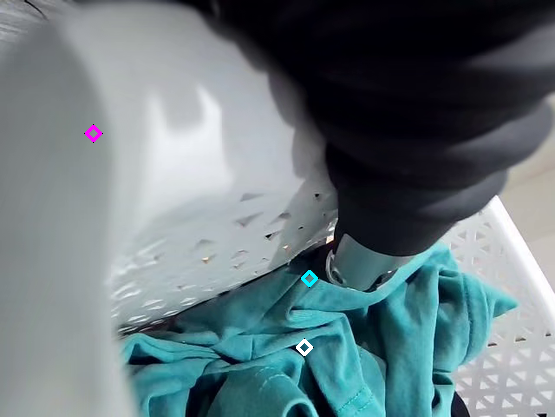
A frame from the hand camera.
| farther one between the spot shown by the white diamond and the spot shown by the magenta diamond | The spot shown by the white diamond |
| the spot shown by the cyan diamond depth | 12 centimeters |
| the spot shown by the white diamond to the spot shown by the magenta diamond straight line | 11 centimeters |
